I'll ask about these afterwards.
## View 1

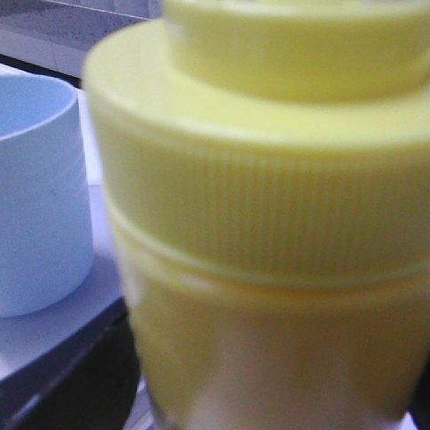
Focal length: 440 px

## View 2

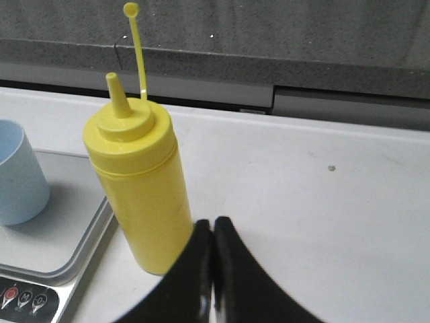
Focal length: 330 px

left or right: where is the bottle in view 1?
right
